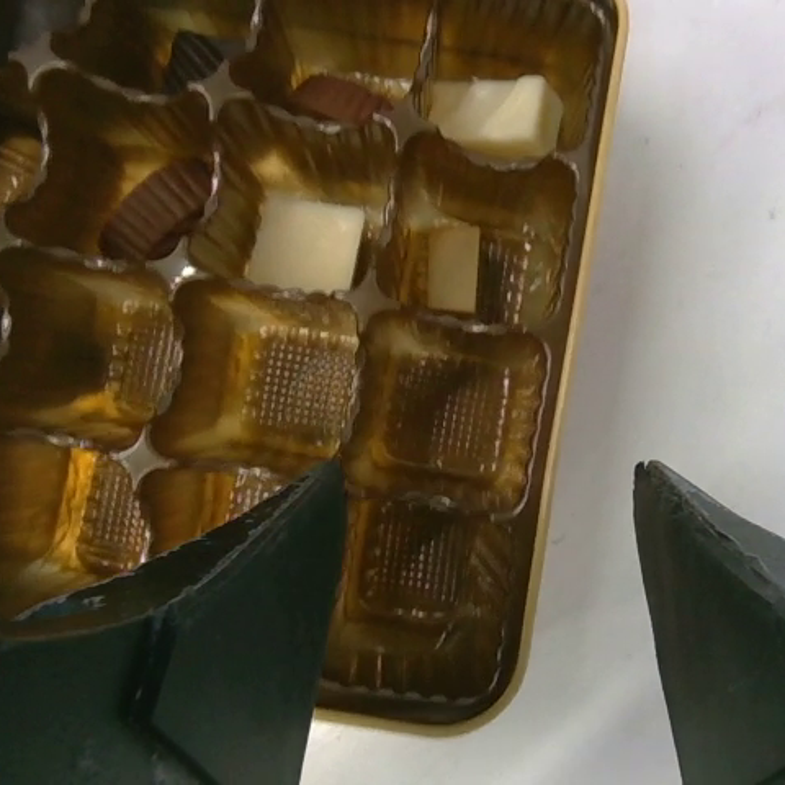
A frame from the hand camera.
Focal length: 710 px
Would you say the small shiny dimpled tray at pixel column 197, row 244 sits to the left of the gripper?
yes
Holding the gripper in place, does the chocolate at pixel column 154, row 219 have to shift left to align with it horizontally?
no
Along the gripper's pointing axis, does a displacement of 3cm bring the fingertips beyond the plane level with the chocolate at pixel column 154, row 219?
no
